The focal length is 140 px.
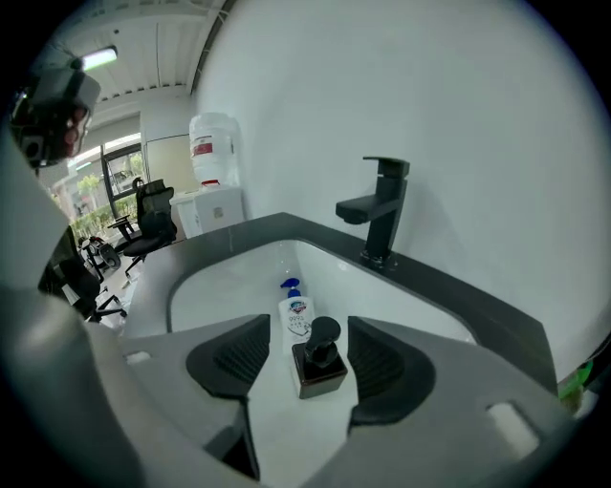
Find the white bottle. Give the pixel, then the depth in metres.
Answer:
(296, 316), 0.264 metres

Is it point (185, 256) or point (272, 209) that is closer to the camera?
point (185, 256)

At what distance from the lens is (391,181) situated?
0.615 feet

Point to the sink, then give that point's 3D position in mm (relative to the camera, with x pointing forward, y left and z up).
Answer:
[402, 296], at (199, -156, -85)

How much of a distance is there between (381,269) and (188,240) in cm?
49.3

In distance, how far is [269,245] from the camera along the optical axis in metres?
0.35

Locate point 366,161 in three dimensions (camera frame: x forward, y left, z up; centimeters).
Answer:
(27.6, -13.3, 18.1)

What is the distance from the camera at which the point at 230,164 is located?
0.77 m

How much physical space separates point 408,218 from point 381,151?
0.488 ft

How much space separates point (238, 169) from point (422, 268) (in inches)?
38.53

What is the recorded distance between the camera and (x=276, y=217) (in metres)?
0.50

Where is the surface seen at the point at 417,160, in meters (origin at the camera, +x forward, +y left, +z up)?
(0.202, -0.205, 0.154)

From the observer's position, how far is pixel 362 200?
0.580 ft

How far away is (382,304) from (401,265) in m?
0.08

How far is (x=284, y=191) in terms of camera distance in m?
0.53

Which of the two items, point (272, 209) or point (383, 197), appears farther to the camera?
point (272, 209)

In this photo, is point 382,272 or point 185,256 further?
point 185,256

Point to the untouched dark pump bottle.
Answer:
[318, 368]

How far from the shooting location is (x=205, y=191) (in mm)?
709

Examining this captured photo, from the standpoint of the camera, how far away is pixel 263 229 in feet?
1.34
